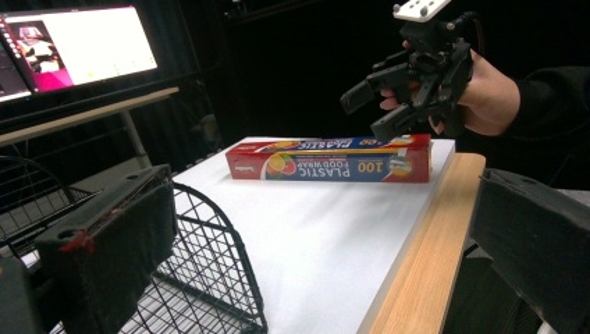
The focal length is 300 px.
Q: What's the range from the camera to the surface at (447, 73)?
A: The camera is 29.2 cm from the surface at (447, 73).
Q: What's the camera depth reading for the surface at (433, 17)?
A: It's roughly 29.5 cm from the lens.
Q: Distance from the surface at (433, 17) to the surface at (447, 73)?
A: The distance is about 5.7 cm.
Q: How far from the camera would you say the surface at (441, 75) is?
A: It's 29.7 cm away.
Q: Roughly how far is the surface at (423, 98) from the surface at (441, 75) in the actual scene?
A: Just about 3.5 cm.
